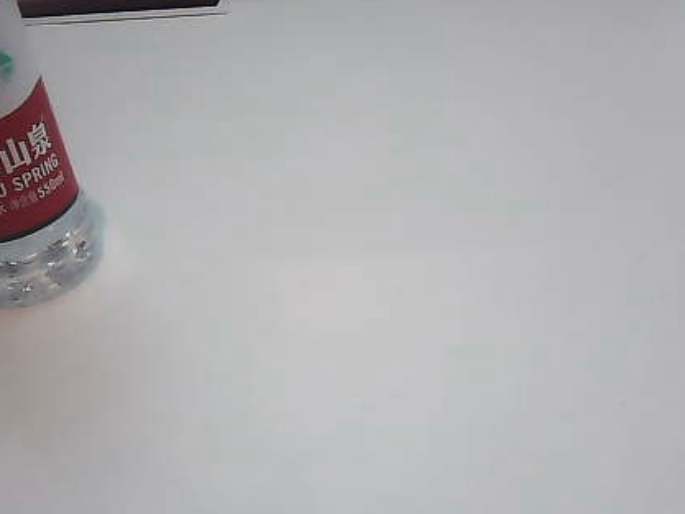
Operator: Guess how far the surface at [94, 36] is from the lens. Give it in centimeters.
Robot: 59 centimeters
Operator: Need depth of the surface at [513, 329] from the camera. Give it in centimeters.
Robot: 29 centimeters
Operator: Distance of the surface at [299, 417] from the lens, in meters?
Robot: 0.26 meters
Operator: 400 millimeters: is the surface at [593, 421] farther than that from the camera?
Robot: No
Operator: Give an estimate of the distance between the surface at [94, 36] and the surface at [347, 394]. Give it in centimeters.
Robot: 44 centimeters
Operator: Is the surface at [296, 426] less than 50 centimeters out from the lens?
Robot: Yes
